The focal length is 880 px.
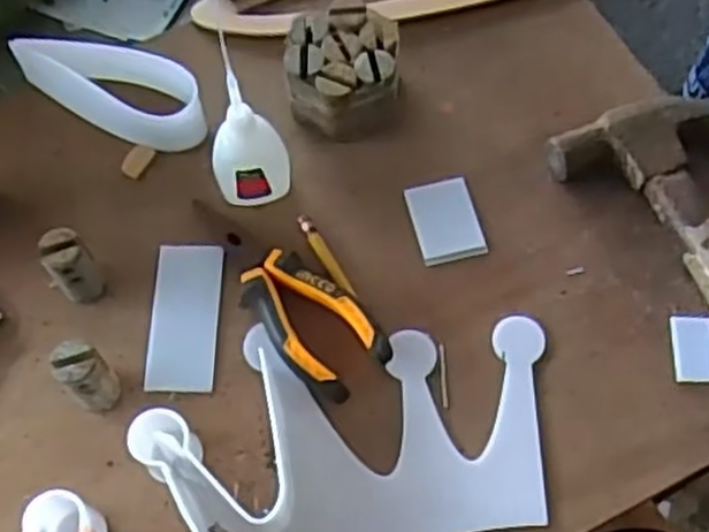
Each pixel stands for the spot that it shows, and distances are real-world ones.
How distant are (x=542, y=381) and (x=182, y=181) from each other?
0.844 feet

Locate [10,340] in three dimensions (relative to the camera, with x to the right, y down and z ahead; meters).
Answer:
(-0.203, 0.044, 0.520)

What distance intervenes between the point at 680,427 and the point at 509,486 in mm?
102

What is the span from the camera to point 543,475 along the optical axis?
0.472m

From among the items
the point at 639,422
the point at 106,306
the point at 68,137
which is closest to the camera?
the point at 639,422

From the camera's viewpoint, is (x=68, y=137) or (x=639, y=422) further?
(x=68, y=137)

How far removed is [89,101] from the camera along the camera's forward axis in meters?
0.564

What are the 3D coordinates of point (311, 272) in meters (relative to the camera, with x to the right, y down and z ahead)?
(-0.026, 0.004, 0.521)

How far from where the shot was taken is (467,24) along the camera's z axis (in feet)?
2.034

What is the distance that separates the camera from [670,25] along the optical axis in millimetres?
841

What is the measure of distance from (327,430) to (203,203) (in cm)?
16.9

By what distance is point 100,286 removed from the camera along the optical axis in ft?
1.734

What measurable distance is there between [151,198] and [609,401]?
30.4cm

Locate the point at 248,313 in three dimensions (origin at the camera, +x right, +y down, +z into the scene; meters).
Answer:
(-0.063, 0.028, 0.522)

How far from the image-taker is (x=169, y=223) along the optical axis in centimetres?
55.0

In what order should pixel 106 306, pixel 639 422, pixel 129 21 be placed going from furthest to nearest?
1. pixel 129 21
2. pixel 106 306
3. pixel 639 422

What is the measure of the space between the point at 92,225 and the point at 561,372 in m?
0.298

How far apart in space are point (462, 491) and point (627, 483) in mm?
89

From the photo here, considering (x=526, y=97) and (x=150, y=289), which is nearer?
(x=150, y=289)

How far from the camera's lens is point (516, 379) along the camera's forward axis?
0.498 metres

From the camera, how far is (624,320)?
0.512 metres

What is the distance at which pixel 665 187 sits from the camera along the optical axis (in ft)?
1.720

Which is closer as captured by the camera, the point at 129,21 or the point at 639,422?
the point at 639,422
